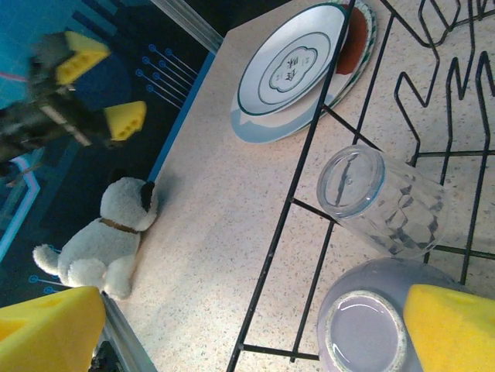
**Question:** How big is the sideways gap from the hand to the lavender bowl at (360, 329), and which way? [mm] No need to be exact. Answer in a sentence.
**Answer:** Measured sideways from the fingers, the position of the lavender bowl at (360, 329) is 65 mm to the right.

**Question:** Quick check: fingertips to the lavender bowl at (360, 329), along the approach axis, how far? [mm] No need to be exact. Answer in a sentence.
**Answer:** The along-axis distance from the fingertips to the lavender bowl at (360, 329) works out to 57 mm.

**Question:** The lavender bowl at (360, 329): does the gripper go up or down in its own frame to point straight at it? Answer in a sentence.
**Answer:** In the gripper's own frame, the vertical direction toward the lavender bowl at (360, 329) is down.

